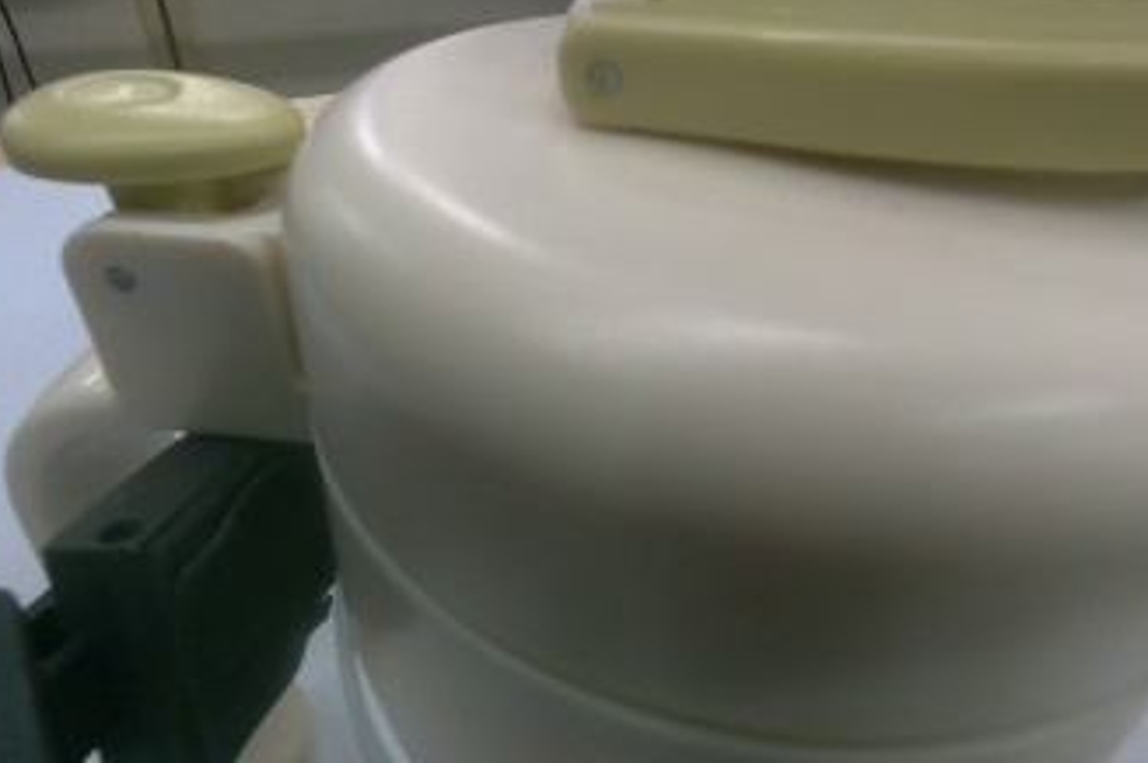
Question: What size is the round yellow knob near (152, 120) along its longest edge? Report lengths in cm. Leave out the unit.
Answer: 2.1

